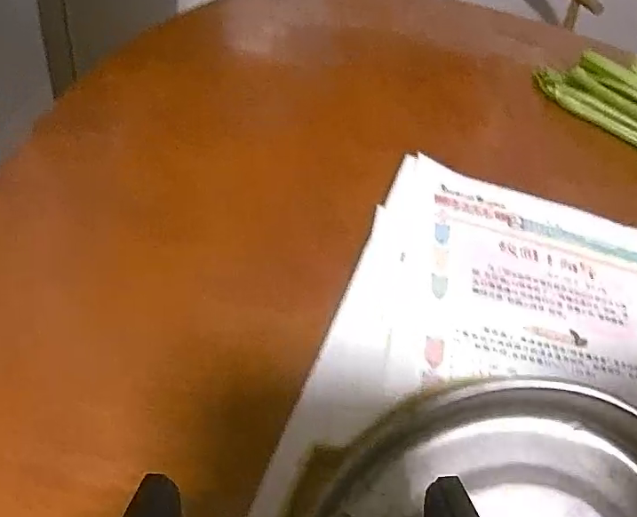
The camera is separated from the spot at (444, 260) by 11 in.
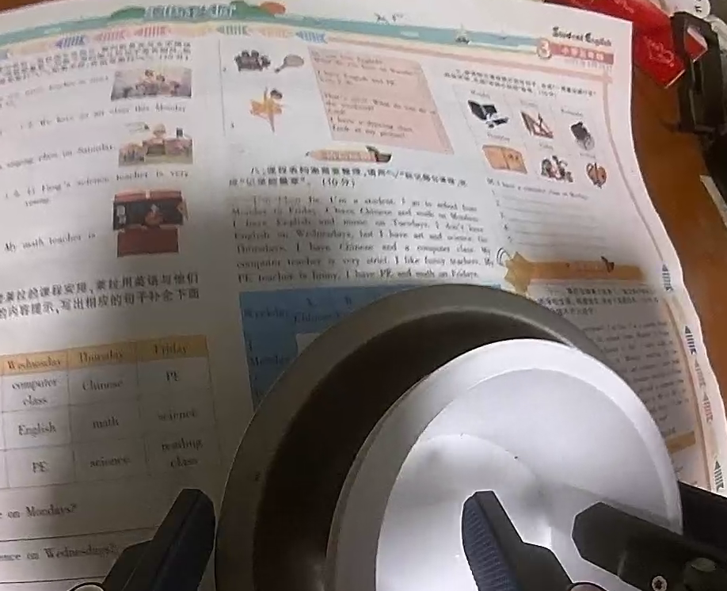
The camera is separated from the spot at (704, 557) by 4 in.
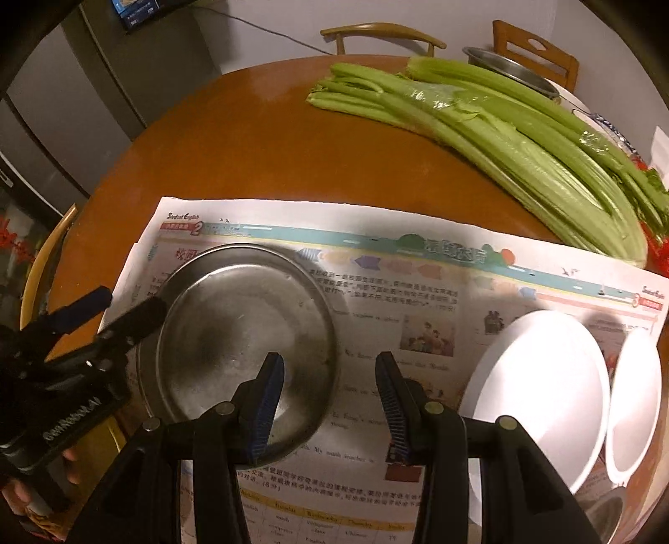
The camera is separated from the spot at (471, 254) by 6 in.
